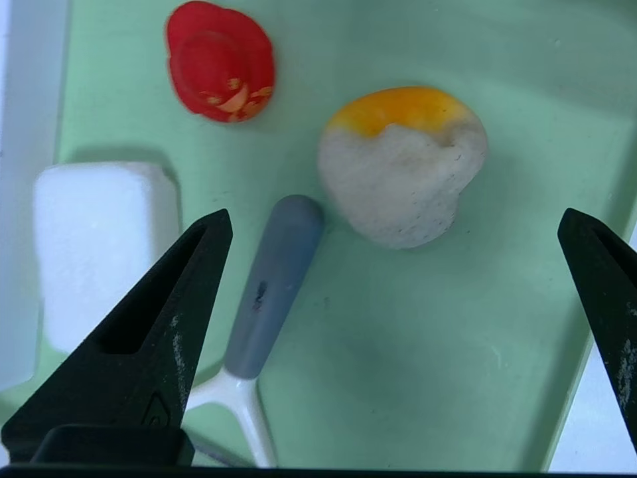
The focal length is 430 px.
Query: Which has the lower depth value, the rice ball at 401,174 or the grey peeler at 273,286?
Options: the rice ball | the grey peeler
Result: the rice ball
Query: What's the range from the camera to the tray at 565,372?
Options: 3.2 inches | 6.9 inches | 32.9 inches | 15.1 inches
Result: 6.9 inches
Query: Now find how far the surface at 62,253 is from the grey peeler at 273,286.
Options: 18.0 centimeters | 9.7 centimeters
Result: 9.7 centimeters
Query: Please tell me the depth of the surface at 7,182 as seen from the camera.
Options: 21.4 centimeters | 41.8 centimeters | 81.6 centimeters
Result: 21.4 centimeters
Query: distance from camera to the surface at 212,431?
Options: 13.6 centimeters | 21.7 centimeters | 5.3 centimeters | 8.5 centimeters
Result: 21.7 centimeters
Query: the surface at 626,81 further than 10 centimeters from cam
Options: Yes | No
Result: Yes
